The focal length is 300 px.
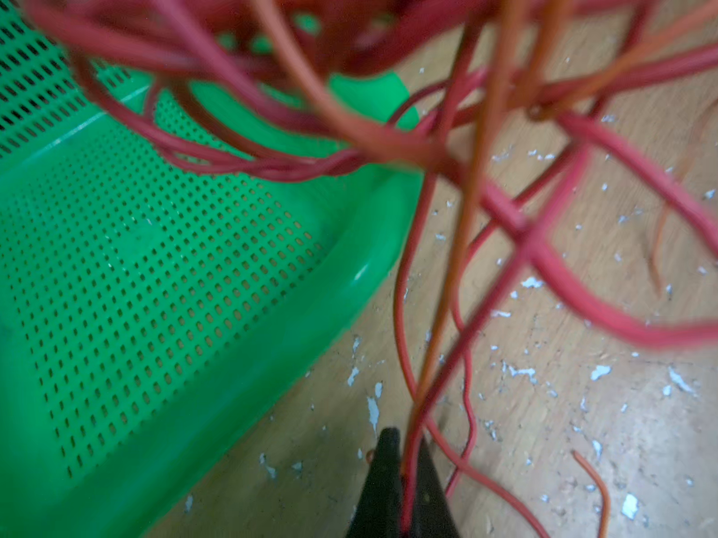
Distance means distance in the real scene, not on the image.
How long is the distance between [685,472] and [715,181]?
14.4 cm

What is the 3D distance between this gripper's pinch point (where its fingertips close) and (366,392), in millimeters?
59

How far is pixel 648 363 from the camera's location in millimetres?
122

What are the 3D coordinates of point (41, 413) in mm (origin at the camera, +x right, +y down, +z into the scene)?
(-170, 74, 187)

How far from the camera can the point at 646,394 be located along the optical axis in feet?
0.387

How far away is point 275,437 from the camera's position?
156 mm

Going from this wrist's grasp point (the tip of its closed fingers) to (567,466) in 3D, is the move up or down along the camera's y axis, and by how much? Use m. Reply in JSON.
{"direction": "down", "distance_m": 0.028}

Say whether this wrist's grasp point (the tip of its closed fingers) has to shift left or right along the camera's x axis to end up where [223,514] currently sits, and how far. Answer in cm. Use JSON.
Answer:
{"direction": "left", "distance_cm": 7.5}

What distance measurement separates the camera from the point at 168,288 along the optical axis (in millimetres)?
201

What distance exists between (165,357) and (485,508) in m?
0.178

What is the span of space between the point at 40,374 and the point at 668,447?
321 mm

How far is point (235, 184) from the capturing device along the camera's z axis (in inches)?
8.74

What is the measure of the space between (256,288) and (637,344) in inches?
7.87

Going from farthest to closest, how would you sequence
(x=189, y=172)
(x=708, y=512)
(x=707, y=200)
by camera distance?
(x=189, y=172) → (x=707, y=200) → (x=708, y=512)

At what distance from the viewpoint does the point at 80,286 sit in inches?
8.57

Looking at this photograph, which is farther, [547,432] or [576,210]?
[576,210]

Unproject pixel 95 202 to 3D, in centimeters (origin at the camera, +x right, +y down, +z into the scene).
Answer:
(-18.8, -4.5, 24.7)

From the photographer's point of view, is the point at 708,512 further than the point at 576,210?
No

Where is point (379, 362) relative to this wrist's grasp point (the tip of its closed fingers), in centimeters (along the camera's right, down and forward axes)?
(-0.1, -0.6, 6.2)

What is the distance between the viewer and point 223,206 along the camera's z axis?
8.51 inches

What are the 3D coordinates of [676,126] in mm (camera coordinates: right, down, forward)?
(193, -82, 160)

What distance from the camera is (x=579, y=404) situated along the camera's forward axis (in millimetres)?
124

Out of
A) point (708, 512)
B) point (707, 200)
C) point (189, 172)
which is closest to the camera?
point (708, 512)

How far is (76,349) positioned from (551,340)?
0.264m

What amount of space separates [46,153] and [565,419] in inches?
16.04

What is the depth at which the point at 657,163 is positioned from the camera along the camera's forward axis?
155 millimetres

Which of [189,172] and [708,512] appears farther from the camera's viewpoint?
[189,172]
